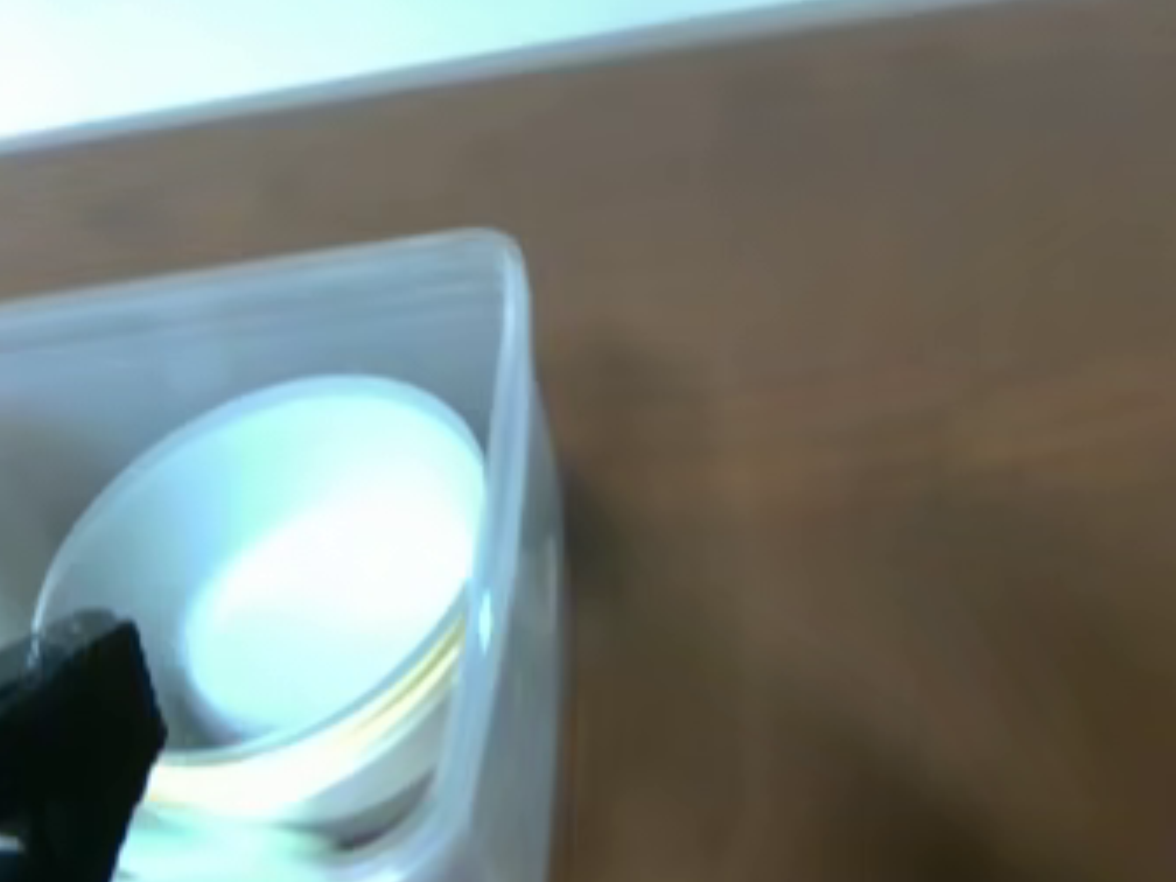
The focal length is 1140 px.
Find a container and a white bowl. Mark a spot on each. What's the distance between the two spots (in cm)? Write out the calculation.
Container: pixel (85, 369), depth ≈ 34.0 cm
White bowl: pixel (274, 540), depth ≈ 33.3 cm
Difference across the image ≈ 7.8 cm
Depth difference = 34.0 − 33.3 = 0.7 cm
Straight-line distance = √(difference across the image² + depth difference²) = √(7.8² + 0.7²) = 7.8 cm
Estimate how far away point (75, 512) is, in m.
0.382
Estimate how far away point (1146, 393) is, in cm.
36.9
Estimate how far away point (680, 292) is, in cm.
45.2
